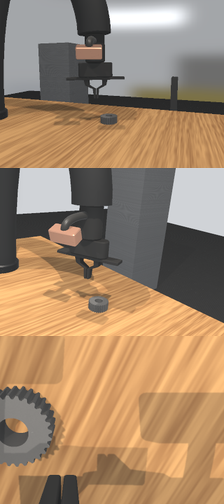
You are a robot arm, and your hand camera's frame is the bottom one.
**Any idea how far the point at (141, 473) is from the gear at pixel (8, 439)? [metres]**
Just about 0.082 metres.

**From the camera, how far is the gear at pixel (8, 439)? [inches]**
Around 6.0 inches.

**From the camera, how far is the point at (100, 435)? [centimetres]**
Maybe 16.8 centimetres.

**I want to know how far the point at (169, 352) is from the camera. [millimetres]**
It's about 151 millimetres away.

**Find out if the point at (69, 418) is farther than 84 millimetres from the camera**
Yep.

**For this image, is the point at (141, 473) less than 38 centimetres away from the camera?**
Yep.

